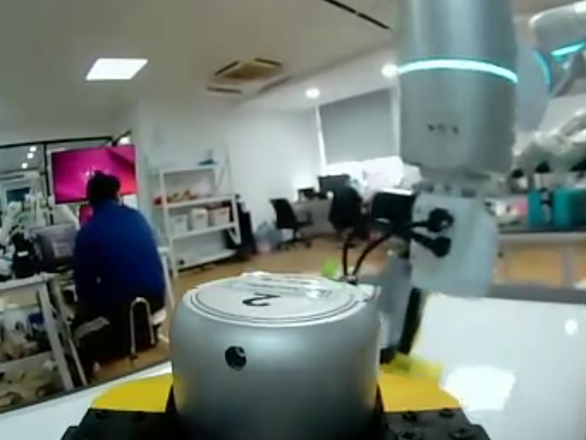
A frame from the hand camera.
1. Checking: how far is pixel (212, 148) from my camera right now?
Looks like 18 feet.
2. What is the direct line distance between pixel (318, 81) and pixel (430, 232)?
roughly 17 feet
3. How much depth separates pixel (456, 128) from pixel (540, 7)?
About 8 feet.
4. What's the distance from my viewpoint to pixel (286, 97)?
Maybe 18 feet.
